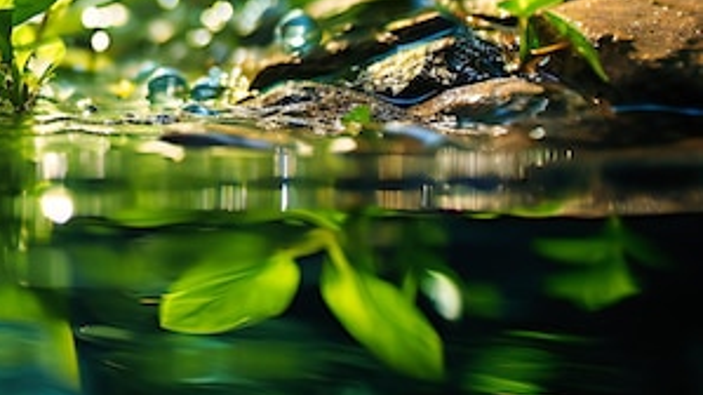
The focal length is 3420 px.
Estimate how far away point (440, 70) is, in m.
0.54
